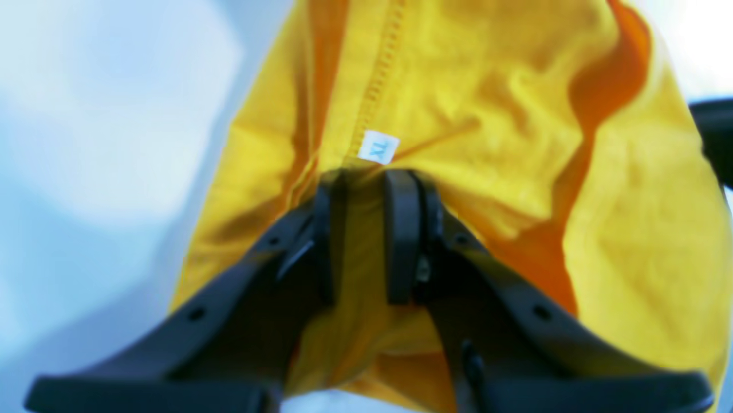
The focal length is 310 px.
How far does the camera sit from the small white size tag located at (378, 147)? Tell me briefly.
The camera is separated from the small white size tag located at (378, 147) by 0.110m.
Say which is nearer to the lens: point (125, 157) or the T-shirt located at (469, 103). Tell me briefly.
The nearer to the camera, of point (125, 157) and the T-shirt located at (469, 103), is point (125, 157).
Camera-to-point (322, 49) range? Tell me briefly.
Relative to the camera, point (322, 49) sits at a depth of 0.104m.
How far away from the viewer does point (48, 207) sit? Tell me briefly.
Along the camera's viewing axis, point (48, 207) is 0.090m out.
